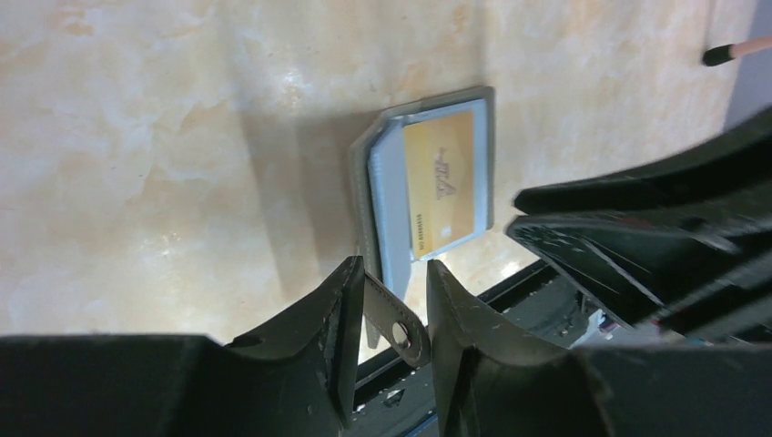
**After going 20 centimeters forward, am I still short of the gold card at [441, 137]?**
Nope

**From the jaws, how far left or right is the gold card, in cm?**
Right: 2.9 centimeters

